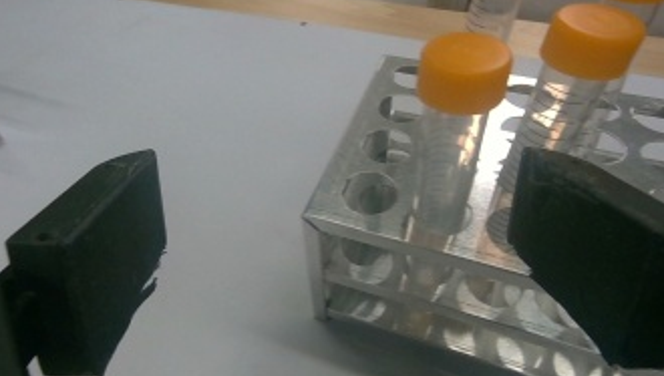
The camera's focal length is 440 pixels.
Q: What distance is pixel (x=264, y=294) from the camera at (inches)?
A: About 7.9 in.
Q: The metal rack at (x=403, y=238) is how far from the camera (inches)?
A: About 5.3 in.
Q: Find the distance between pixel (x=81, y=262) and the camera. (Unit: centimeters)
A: About 6.5 cm.
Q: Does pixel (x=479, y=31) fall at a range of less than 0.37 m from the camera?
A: Yes.
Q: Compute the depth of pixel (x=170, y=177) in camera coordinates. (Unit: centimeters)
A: About 25.3 cm.
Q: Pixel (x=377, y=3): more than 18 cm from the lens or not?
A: Yes.
